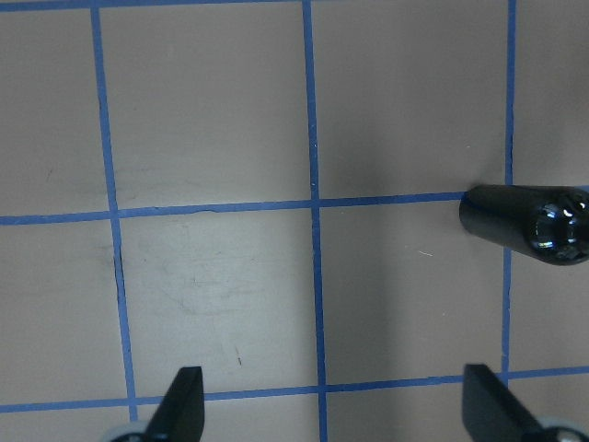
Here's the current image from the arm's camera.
The bottle sits on which side of the fingers, left or right? Answer in JSON.
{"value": "right"}
In the wrist image, what vertical offset does the bottle have from the end effector's pointing axis (mm)? Answer in JSON. Positive means down.
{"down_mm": -34}
how far forward must the claw go to be level with the bottle
Answer in mm. Answer in JSON.
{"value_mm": 222}
